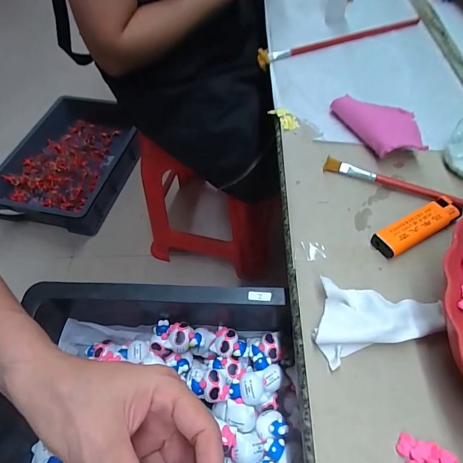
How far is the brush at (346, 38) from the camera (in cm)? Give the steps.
Edge pixels: (257, 57), (416, 24)
Actual size across the line of sight ≈ 22.7 cm
Apparent size = √((416 - 257)² + (57 - 24)²) = 162 px
Focal length ≈ 340 px
Distance = focal length × actual size / apparent size = 340 × 22.7 / 162 = 47.6 cm
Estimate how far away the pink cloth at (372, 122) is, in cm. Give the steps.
Edge pixels: (331, 111), (421, 135)
Actual size across the line of sight ≈ 9.6 cm
Apparent size = √((421 - 331)² + (135 - 111)²) = 93 px
Distance = focal length × actual size / apparent size = 340 × 9.6 / 93 = 35.1 cm
